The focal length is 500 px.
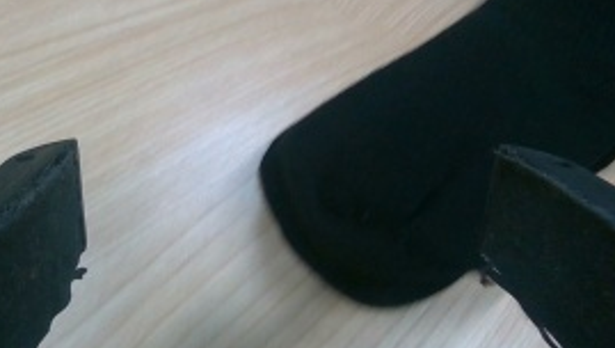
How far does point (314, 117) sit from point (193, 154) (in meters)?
0.047

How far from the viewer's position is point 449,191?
0.185 m

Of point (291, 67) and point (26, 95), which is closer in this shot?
point (26, 95)

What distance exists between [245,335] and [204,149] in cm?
6.4

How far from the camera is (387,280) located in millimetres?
161

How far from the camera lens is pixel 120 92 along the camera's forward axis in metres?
0.175

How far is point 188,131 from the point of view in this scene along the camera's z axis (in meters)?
0.174

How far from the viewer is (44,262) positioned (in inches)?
3.05

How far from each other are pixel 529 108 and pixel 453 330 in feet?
0.350

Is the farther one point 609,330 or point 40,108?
point 40,108

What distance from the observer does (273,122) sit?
0.613ft

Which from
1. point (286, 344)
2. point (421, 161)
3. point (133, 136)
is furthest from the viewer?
point (421, 161)

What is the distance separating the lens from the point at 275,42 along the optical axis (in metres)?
0.211

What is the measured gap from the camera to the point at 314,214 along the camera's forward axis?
0.164 metres

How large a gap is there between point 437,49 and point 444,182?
0.234 feet

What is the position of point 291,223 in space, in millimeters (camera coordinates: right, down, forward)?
(-6, 16, 165)

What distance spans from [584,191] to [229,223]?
0.103m

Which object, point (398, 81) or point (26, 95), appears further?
point (398, 81)

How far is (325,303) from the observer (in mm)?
155

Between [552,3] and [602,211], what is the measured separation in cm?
23.0

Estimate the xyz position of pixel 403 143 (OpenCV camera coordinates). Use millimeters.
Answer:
(34, -12, 188)

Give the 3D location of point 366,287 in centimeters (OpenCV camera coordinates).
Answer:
(1.8, 3.5, 16.1)

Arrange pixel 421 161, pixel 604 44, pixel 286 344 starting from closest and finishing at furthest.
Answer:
pixel 286 344 < pixel 421 161 < pixel 604 44
